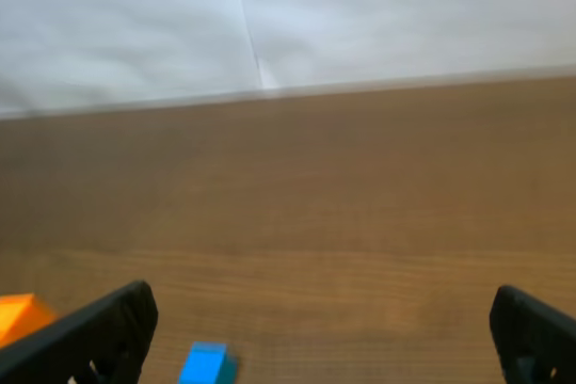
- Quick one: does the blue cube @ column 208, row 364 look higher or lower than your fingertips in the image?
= lower
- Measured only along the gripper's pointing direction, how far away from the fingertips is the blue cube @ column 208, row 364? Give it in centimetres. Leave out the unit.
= 7.5
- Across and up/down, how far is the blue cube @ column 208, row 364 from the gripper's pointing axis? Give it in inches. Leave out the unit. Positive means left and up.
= (+3.0, -5.3)
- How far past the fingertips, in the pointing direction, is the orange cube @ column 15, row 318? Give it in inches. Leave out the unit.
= 3.0
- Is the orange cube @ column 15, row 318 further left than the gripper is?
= yes
